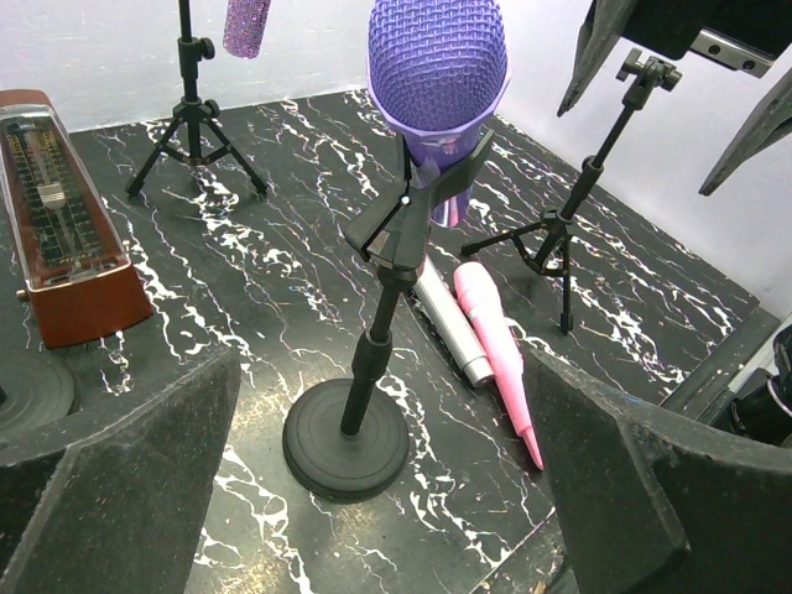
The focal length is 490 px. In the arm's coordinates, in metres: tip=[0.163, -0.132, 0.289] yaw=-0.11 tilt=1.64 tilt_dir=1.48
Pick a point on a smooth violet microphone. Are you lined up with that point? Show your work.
Smooth violet microphone: at (438, 56)
Where the gripper would land if lowered straight down: (299, 586)
Gap right in the picture ≈ 0.001 m
Gap up in the picture ≈ 0.060 m
Picture right, in the arm's axes = (cos(yaw), sin(yaw)) = (cos(-0.11), sin(-0.11)) = (0.994, -0.110)
Picture up, in the arm's axes = (-sin(yaw), cos(yaw)) = (0.110, 0.994)
Move = gap right · picture right + gap up · picture up = 0.001 · (0.994, -0.110) + 0.060 · (0.110, 0.994) = (0.008, 0.060) m
Target = tip + move = (0.163, -0.132) + (0.008, 0.060) = (0.171, -0.072) m
Distance to move = √(0.008² + 0.060²) = 0.061 m
Lined up (within 0.02 m)? 0.061 ≥ 0.02, so no
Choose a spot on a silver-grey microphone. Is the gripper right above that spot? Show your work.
Silver-grey microphone: at (443, 312)
Where the gripper would land if lowered straight down: (299, 586)
Gap right in the picture ≈ 0.117 m
Gap up in the picture ≈ 0.257 m
Picture right, in the arm's axes = (cos(yaw), sin(yaw)) = (cos(-0.11), sin(-0.11)) = (0.994, -0.110)
Picture up, in the arm's axes = (-sin(yaw), cos(yaw)) = (0.110, 0.994)
Move = gap right · picture right + gap up · picture up = 0.117 · (0.994, -0.110) + 0.257 · (0.110, 0.994) = (0.145, 0.243) m
Target = tip + move = (0.163, -0.132) + (0.145, 0.243) = (0.308, 0.111) m
Distance to move = √(0.145² + 0.243²) = 0.283 m
Lined up (within 0.02 m)? 0.283 ≥ 0.02, so no
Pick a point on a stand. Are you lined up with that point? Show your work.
Stand: at (656, 73)
Where the gripper would land if lowered straight down: (299, 586)
Gap right in the picture ≈ 0.249 m
Gap up in the picture ≈ 0.358 m
Picture right, in the arm's axes = (cos(yaw), sin(yaw)) = (cos(-0.11), sin(-0.11)) = (0.994, -0.110)
Picture up, in the arm's axes = (-sin(yaw), cos(yaw)) = (0.110, 0.994)
Move = gap right · picture right + gap up · picture up = 0.249 · (0.994, -0.110) + 0.358 · (0.110, 0.994) = (0.287, 0.328) m
Target = tip + move = (0.163, -0.132) + (0.287, 0.328) = (0.450, 0.196) m
Distance to move = √(0.287² + 0.328²) = 0.436 m
Lined up (within 0.02 m)? 0.436 ≥ 0.02, so no
